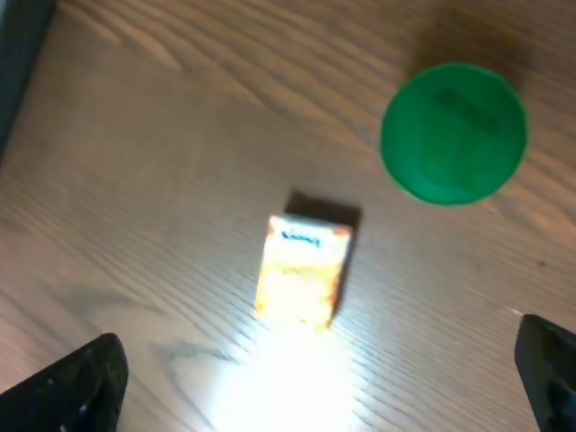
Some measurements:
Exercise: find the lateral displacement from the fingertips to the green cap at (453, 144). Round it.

6 cm to the right.

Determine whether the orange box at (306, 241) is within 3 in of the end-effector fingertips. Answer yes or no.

No.

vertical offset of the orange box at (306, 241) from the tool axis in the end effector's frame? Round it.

5 cm down.

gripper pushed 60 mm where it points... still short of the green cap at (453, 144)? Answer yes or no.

Yes.

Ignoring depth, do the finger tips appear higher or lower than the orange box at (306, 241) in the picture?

Lower.

